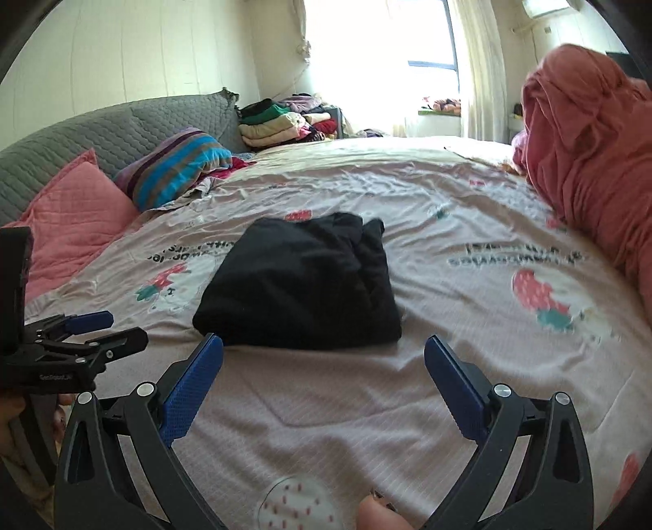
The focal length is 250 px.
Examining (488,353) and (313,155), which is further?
(313,155)

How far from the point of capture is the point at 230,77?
185.2 cm

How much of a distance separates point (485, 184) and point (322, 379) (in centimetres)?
65.5

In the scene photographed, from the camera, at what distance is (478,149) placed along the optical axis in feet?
3.409

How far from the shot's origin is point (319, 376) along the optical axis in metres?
0.196

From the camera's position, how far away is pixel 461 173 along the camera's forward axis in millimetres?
621

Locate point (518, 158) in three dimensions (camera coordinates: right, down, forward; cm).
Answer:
(75.3, -42.3, 67.9)

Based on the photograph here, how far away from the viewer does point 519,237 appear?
326mm

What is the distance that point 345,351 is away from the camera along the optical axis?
215 mm

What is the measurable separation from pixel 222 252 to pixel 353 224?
0.251 m

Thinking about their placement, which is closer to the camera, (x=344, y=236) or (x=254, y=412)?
(x=254, y=412)

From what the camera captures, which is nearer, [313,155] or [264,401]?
[264,401]

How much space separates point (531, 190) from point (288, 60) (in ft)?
9.389

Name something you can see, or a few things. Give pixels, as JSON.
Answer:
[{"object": "pink pillow", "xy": [73, 220]}, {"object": "grey headboard", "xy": [114, 135]}]

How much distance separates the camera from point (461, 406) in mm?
69

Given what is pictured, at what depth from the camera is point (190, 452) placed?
0.137 metres

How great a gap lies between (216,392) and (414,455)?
17.0cm

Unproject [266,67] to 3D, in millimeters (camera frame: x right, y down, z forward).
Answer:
(-673, -2354, 2190)
